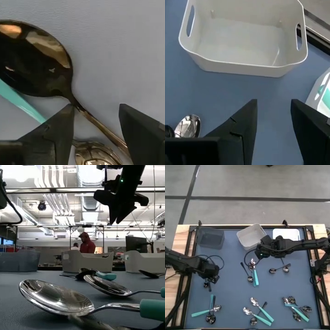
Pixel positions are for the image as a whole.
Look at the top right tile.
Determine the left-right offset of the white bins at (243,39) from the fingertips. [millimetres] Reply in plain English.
The lateral offset of the white bins at (243,39) from the gripper fingertips is 55 mm to the left.
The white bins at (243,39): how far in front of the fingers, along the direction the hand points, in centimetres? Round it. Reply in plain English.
The white bins at (243,39) lies ahead of the gripper tips, along the gripper axis, by 23 cm.
